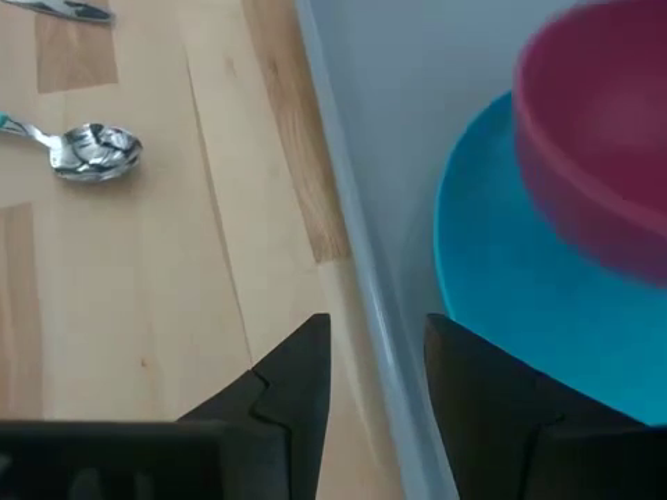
Q1. How much more must the gripper move forward for its fingers to be level with the deep pink bowl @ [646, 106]? No need to be exact.
A1. Roughly 12 cm.

Q2. what's the in-plane offset to the deep pink bowl from the tool tip's line
No need to be exact.
A2. 13 cm to the right, 5 cm up.

Q3. Does pointing the jaws straight at the round blue plate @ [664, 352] require an upward or a downward shift in the gripper camera image?
A3. Down.

Q4. Where does the round blue plate sit laterally compared with the fingertips? No need to be exact.
A4. 16 cm to the right.

Q5. Suppose you drive the end effector forward by 20 cm. Would you still come up short of the round blue plate?
A5. No.

